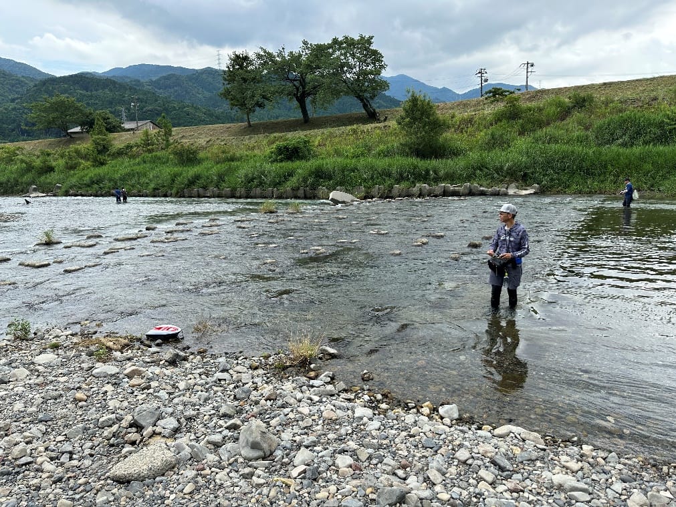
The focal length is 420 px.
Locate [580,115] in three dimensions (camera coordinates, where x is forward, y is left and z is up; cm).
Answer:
(4091, -2380, 1351)

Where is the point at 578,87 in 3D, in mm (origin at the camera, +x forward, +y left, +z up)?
(57688, -33198, 23026)

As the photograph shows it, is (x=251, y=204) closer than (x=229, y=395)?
No

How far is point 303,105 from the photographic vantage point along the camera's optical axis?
75.2m

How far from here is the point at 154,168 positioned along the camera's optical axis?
45562 mm

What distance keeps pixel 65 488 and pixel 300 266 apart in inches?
340

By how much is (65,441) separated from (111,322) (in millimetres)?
4109

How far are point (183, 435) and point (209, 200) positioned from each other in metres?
32.6

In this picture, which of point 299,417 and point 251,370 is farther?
point 251,370

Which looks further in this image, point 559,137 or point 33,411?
point 559,137

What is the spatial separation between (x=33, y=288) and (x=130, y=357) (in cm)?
612

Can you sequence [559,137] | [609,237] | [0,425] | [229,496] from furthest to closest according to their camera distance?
[559,137] → [609,237] → [0,425] → [229,496]

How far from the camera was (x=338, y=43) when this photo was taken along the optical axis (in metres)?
71.9

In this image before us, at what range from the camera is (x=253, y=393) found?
5172mm

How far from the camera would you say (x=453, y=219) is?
1923cm

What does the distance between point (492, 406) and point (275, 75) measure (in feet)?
257

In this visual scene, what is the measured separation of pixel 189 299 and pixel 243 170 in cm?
3032

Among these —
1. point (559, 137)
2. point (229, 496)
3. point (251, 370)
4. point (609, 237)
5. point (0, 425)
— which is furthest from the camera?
point (559, 137)

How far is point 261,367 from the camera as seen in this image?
5961mm

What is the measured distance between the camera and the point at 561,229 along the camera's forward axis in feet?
53.4

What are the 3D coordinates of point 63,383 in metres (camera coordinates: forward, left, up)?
(5.44, 3.58, -1.70)

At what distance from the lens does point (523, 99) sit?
5694 cm

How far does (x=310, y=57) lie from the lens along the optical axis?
72125mm
